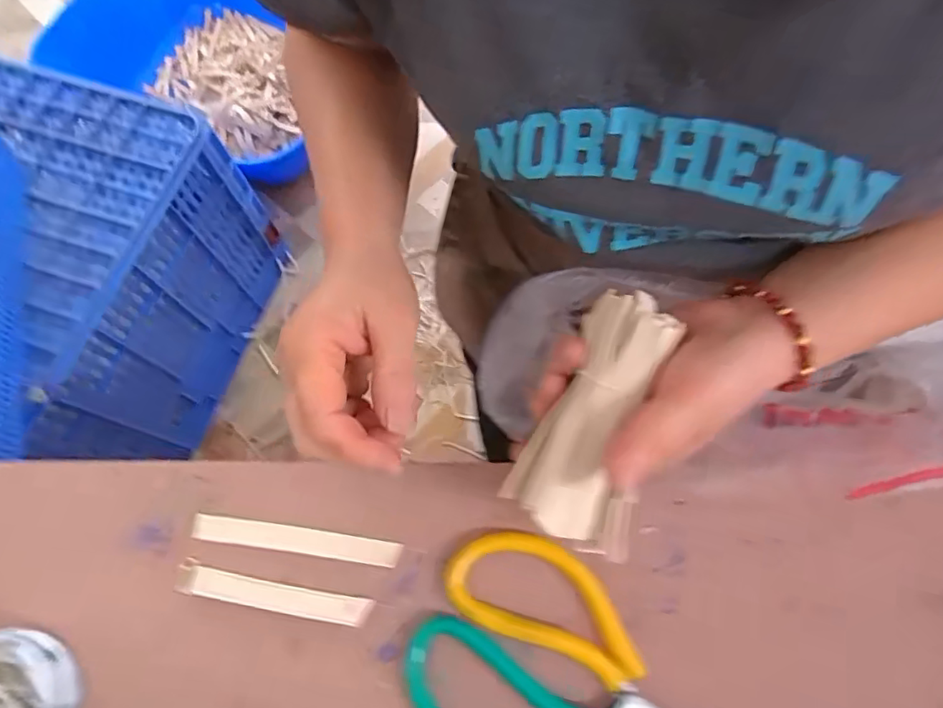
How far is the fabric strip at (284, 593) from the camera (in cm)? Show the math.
Opposite edges: (181, 574), (367, 616)
Real size ≈ 9.9 cm
Size in pixels = √((367 − 181)² + (616 − 574)²) = 191 px
Focal length ≈ 570 px
Distance = focal length × real size / size in pixels = 570 × 9.9 / 191 = 29.5 cm
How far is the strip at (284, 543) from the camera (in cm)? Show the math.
Opposite edges: (193, 525), (399, 555)
Real size ≈ 11.4 cm
Size in pixels = √((399 − 193)² + (555 − 525)²) = 208 px
Distance = focal length × real size / size in pixels = 570 × 11.4 / 208 = 31.2 cm
